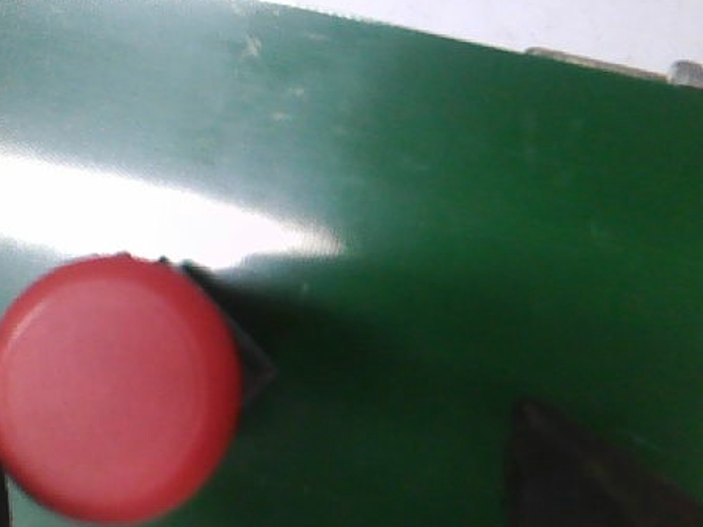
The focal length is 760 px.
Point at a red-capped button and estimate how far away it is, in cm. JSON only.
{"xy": [114, 364], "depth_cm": 9.8}
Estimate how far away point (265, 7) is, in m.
0.18
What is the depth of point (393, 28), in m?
0.18
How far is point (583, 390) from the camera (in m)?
0.17
